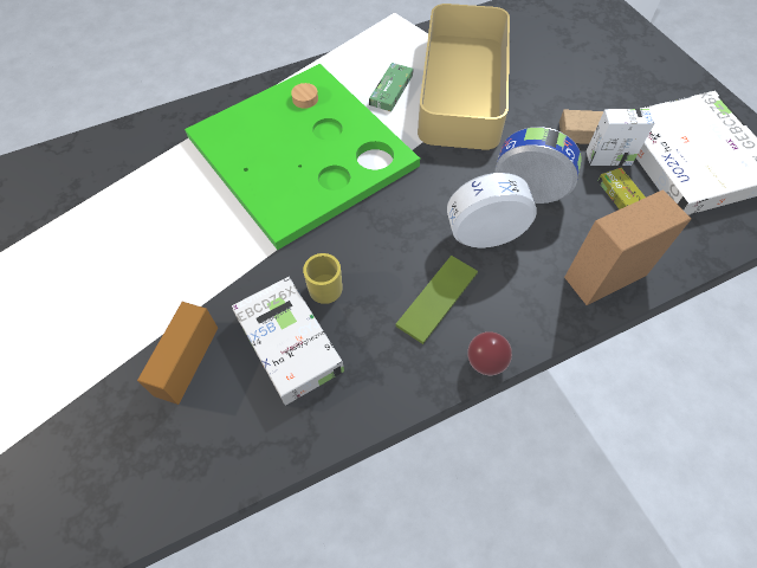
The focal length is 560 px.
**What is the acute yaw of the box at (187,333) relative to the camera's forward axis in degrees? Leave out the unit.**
19

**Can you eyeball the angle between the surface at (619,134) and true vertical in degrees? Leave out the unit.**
0

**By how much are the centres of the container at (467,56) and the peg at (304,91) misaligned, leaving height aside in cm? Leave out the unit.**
20.1

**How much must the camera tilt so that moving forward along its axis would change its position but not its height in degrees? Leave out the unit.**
60

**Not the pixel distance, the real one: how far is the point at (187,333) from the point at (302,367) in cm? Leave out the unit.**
10.7

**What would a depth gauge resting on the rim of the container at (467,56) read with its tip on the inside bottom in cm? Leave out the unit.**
4.5

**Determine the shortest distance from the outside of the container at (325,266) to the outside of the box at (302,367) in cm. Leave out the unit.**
1.1

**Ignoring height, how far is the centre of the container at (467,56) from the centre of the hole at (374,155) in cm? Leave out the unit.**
16.9

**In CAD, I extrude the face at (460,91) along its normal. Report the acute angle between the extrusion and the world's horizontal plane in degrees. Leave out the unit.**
90

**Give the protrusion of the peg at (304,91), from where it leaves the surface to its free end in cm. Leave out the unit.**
1.1

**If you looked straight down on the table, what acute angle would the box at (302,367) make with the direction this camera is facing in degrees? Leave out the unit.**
31

